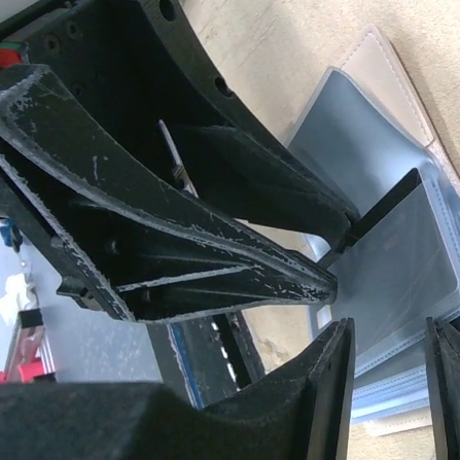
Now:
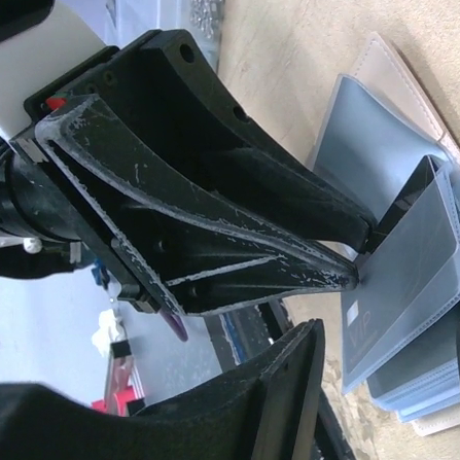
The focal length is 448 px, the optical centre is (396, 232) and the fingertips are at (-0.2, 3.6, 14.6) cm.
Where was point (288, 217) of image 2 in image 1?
[258, 203]
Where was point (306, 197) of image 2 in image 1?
[289, 186]
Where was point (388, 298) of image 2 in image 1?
[374, 310]
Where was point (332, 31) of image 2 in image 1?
[317, 13]
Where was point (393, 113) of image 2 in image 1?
[383, 114]
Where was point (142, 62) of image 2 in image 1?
[113, 14]
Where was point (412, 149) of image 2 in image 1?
[399, 152]
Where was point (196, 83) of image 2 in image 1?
[175, 46]
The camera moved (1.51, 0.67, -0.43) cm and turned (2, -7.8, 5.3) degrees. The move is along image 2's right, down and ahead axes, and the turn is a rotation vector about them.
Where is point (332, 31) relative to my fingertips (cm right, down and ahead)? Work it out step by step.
Match in image 1: (317, 13)
Lens distortion: small
With the camera's turn undone = (317, 13) rotated by (-2, 7.8, -5.3) degrees = (361, 41)
Disparity in x = 361 - 332 = 29 px
Pixels from centre = 361 - 396 = -35 px
Depth = (focal length × move right - pixels from centre × move ahead) / disparity = (448 × 1.51 - (-35) × (-0.43)) / 29 = (676.48 - 15.05) / 29 = 661.43 / 29 = 22.8 cm
Right of the camera = (x - centre x) × depth / focal length = (332 - 396) × 22.8 / 448 = -3.3 cm
Down from the camera = (y - centre y) × depth / focal length = (31 - 232) × 22.8 / 448 = -10.2 cm
Offset = (right, down, depth) - fingertips = (-3.3, -10.2, 22.8) - (-0.2, 3.6, 14.6) = (-3.1, -13.8, 8.2) cm
Would closing now pinch that exact spot? no
